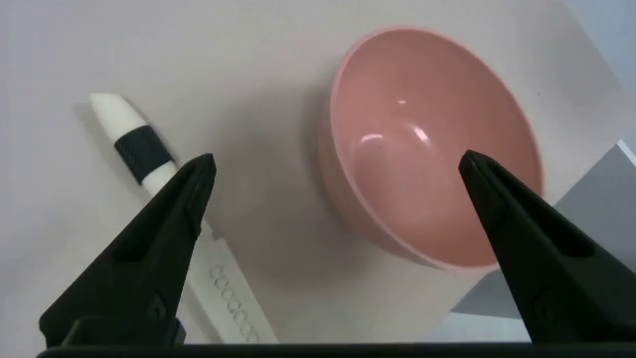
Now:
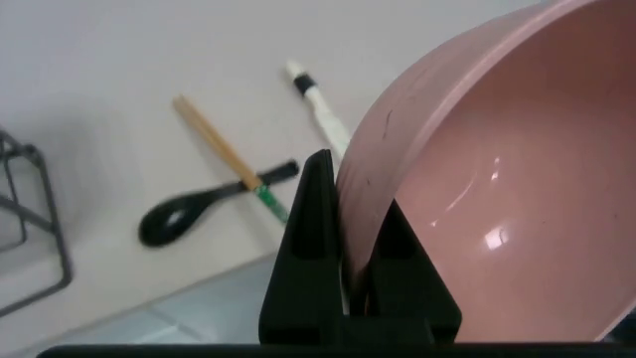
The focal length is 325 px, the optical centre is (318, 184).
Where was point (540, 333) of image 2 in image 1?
out of view
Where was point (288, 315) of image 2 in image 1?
on the gripper
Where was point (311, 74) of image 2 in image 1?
[162, 116]
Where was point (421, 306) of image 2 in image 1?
on the gripper
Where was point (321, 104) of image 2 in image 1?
hidden
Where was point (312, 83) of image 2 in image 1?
[164, 154]
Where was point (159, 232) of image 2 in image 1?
out of view
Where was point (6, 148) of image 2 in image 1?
out of view
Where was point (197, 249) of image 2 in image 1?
out of view
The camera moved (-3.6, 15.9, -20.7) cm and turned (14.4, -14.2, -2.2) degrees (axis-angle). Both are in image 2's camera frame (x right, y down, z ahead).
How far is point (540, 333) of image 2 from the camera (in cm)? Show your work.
Same point in image 1: out of view, so can't triangulate
Depth ≈ 14.3 cm
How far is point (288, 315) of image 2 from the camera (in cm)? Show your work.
Same point in image 1: it moves with the camera, so can't triangulate
Depth ≈ 6.5 cm
